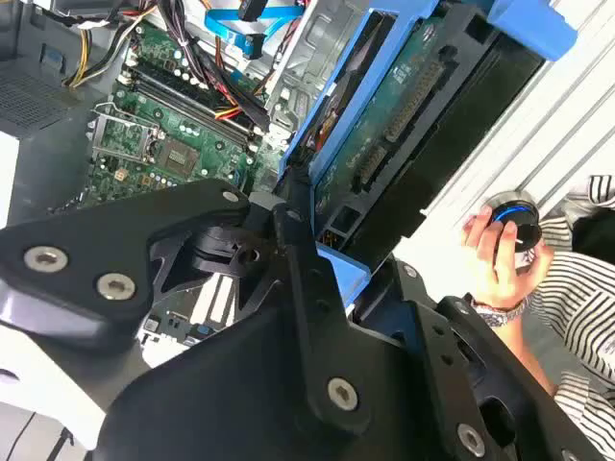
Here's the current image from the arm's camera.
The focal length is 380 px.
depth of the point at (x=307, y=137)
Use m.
0.188 m

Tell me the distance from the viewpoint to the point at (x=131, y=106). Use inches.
16.4 in

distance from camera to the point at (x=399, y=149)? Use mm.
114 mm

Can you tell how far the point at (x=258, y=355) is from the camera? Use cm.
7.0 cm

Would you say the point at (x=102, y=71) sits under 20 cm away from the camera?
No

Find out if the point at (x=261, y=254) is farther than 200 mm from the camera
No

